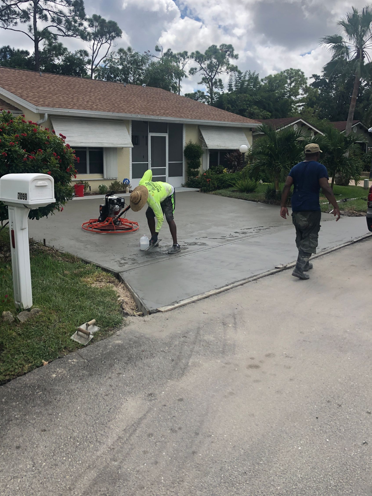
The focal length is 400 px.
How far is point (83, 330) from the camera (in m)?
3.84
